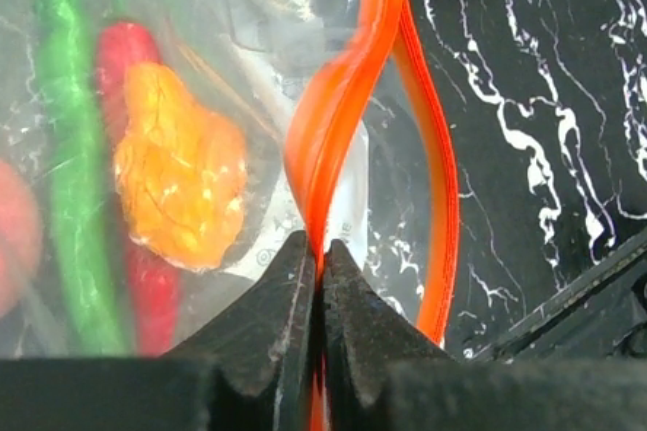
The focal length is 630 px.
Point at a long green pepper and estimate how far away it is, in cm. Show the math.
Location: (66, 53)
Endpoints: (55, 138), (104, 133)
Size in pixels = sqrt((104 - 55)**2 + (138 - 133)**2) = 49 px
Physical size ~ 2.2 cm
Depth = focal length * physical size / size in pixels = 630 * 2.2 / 49 = 28.3 cm
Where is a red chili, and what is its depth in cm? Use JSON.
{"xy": [126, 40], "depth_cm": 29.5}
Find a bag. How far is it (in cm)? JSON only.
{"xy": [121, 111], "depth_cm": 27.6}
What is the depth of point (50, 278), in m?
0.26
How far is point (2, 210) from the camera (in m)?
0.27
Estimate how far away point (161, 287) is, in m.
0.27
